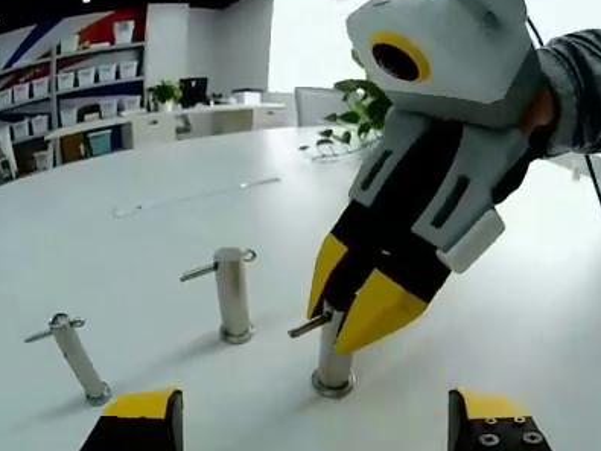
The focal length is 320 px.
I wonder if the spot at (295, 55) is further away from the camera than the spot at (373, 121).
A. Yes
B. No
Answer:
A
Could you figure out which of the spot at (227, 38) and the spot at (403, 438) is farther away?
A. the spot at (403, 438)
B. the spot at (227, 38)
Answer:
B
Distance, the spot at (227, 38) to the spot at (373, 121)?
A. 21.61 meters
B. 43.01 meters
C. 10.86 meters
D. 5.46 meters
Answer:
D
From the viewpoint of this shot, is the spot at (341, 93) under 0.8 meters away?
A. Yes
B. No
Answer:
B
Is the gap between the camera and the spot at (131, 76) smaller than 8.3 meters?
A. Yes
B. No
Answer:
A
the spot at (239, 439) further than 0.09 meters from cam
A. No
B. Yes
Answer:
B
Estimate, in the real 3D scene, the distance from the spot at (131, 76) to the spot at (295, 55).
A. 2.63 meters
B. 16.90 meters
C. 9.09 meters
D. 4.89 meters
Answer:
A
